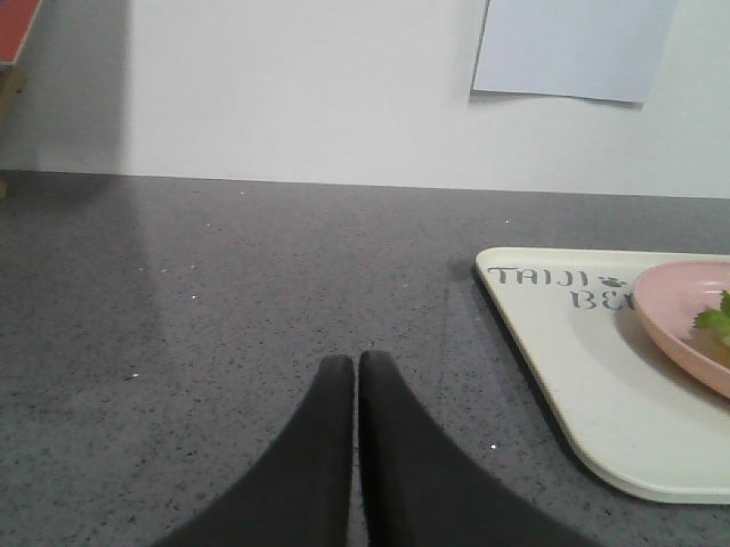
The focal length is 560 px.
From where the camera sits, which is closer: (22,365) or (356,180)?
(22,365)

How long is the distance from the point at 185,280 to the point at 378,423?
0.349 meters

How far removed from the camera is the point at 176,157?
0.669m

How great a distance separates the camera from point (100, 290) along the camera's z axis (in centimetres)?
39.2

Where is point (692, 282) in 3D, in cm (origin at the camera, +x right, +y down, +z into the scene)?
(25.4, 2.6, 42.1)

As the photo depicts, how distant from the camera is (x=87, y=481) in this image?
0.234 metres

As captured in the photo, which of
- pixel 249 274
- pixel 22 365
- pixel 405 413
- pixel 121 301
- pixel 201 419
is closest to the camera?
pixel 405 413

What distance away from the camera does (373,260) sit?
1.544 feet

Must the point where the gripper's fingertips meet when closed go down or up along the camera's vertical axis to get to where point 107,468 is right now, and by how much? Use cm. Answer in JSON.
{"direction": "down", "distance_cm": 6.5}

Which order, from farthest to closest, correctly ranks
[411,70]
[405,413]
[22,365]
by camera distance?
1. [411,70]
2. [22,365]
3. [405,413]

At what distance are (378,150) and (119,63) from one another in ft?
1.005

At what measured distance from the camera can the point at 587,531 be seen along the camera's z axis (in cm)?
22.7

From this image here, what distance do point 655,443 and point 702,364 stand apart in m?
0.058

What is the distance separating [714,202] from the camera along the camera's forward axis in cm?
70.5

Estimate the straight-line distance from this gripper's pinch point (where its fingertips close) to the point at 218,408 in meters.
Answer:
0.182

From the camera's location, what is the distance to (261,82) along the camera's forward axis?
25.26 inches

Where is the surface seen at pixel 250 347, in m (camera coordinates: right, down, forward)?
(-0.061, 0.060, 0.336)

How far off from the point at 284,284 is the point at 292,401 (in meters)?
0.138

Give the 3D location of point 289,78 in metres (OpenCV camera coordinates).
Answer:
(-0.071, -0.192, 0.641)

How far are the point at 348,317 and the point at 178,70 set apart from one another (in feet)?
1.324

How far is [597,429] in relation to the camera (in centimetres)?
28.3

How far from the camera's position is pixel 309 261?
0.459 metres

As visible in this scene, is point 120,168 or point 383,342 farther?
point 120,168

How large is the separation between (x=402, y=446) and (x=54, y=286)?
1.243 ft

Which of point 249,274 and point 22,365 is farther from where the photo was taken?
point 249,274

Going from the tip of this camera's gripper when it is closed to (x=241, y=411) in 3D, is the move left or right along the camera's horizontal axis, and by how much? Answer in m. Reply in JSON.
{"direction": "left", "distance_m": 0.056}

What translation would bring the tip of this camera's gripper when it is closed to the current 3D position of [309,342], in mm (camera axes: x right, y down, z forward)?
(-26, 29, 224)
